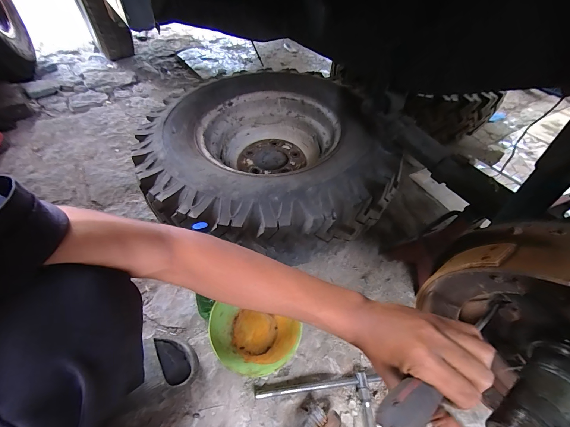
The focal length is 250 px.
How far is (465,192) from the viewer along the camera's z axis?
495 mm

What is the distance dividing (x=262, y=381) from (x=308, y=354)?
0.12 metres

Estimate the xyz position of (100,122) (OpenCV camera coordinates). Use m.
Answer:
(-0.722, -0.356, 0.995)

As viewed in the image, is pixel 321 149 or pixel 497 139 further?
pixel 497 139

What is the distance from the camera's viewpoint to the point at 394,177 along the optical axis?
609 mm

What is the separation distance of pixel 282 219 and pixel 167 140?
0.39 metres

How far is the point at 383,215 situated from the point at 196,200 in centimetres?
53.5

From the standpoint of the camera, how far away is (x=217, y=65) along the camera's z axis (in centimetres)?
137.2

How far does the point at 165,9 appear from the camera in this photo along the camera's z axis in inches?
19.78

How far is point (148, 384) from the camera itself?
1.487 feet

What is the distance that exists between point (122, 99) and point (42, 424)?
128.3 cm

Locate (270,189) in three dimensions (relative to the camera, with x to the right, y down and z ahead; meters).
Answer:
(-0.031, -0.053, 0.566)

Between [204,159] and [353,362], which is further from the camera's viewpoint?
[204,159]

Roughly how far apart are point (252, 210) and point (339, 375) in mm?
398

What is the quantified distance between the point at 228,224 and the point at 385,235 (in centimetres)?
46.9

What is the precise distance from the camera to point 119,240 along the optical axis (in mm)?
238

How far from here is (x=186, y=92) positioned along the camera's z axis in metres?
0.82

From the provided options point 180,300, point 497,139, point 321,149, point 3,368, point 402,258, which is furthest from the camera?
point 497,139

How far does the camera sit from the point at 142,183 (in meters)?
0.61

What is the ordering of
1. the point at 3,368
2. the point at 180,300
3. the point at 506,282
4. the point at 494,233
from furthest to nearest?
the point at 180,300 → the point at 494,233 → the point at 506,282 → the point at 3,368

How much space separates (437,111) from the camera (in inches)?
35.52

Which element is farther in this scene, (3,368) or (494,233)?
(494,233)

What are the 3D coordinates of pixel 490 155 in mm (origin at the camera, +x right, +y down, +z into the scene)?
(830, -236, 1029)
